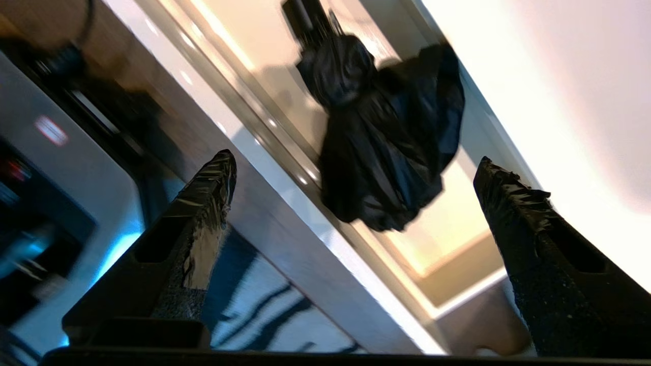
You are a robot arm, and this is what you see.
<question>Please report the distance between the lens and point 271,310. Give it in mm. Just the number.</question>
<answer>821</answer>
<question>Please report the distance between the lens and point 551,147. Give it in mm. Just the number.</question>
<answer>275</answer>
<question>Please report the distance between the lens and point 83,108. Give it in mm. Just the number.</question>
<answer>466</answer>
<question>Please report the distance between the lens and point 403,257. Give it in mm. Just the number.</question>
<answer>423</answer>
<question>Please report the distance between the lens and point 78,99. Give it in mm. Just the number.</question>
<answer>470</answer>
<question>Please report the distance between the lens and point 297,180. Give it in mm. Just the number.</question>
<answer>306</answer>
